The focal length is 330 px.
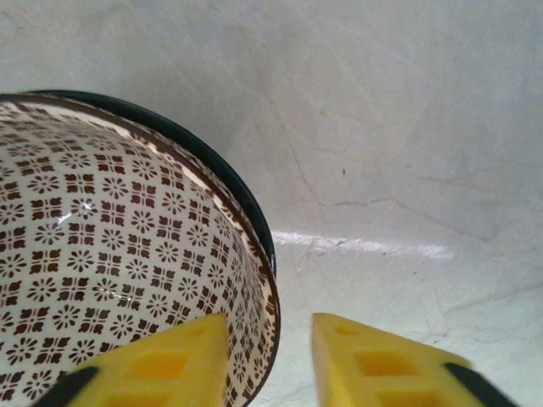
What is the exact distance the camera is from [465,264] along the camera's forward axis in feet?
0.58

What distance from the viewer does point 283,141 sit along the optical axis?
14.9 centimetres

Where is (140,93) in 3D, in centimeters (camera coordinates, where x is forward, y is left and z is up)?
(13.9, 5.3, 4.7)

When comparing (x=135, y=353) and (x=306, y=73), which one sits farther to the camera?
(x=306, y=73)

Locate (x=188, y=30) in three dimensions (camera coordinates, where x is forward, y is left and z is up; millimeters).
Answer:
(130, 31, 68)

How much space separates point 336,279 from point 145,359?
12.9 centimetres

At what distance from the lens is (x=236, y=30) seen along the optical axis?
0.13 m

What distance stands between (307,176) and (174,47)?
79mm

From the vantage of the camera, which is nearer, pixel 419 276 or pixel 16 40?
pixel 16 40

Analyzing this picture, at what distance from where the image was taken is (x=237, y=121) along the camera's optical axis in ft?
0.47

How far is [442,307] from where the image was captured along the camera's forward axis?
7.50 inches

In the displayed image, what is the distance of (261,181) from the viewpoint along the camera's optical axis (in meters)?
0.16

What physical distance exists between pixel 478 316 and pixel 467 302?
14 millimetres

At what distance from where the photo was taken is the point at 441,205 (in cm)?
16.3

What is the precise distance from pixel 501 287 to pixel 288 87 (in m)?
0.16

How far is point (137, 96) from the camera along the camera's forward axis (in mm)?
140

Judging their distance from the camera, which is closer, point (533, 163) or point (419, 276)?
point (533, 163)
